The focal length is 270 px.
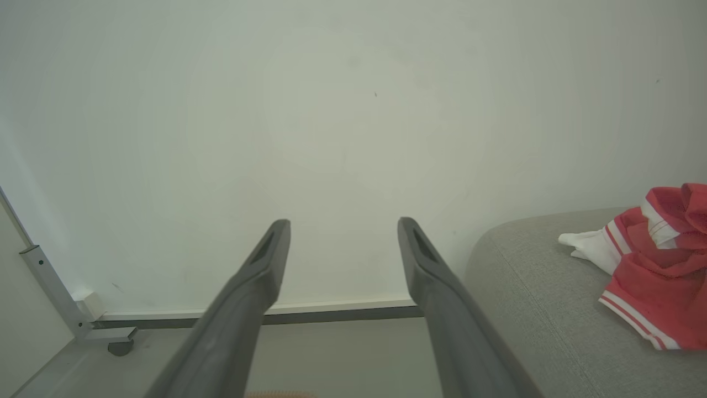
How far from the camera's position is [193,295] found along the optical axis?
771 mm

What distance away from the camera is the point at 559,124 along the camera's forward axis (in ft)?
1.700

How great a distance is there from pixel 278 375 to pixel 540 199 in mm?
720

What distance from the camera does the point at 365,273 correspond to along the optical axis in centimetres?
69.7

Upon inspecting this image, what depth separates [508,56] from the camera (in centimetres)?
48.3

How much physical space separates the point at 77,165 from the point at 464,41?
2.999 feet

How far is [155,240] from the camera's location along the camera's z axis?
708 mm

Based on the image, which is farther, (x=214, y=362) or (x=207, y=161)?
(x=207, y=161)

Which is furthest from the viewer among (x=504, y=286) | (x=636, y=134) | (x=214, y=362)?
(x=636, y=134)

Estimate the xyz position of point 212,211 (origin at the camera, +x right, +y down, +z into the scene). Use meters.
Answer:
(-0.346, -0.021, 0.661)

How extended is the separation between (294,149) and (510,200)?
1.584 feet

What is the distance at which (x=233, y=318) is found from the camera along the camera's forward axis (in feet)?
0.224

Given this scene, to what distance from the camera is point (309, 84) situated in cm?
53.3

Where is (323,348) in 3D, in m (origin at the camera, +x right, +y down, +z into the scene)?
(-0.076, 0.330, 0.691)

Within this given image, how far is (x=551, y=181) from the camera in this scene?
0.563m

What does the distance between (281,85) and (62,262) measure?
839 millimetres

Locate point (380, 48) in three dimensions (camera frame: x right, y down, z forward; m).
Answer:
(0.050, -0.317, 0.499)

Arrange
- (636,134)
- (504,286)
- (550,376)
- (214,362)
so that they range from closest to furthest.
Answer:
(214,362) < (550,376) < (504,286) < (636,134)

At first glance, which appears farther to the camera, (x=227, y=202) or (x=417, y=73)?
(x=227, y=202)

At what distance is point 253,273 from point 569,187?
27.24 inches

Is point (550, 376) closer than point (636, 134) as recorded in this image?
Yes

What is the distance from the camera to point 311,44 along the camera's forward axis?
0.505 m

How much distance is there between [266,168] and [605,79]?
0.687 meters
